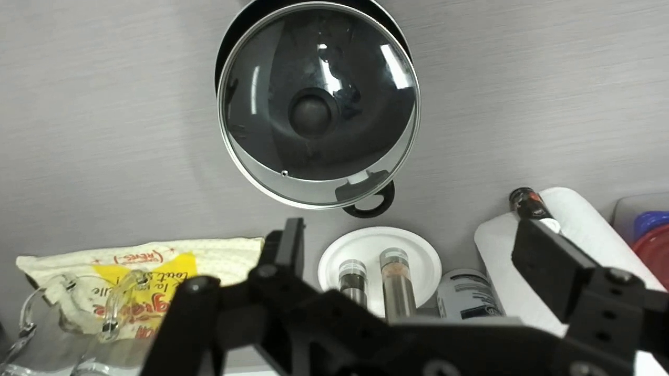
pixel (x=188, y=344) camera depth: 3.4 inches
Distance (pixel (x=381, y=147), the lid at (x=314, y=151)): 3.4 inches
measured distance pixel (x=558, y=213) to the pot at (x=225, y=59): 20.3 inches
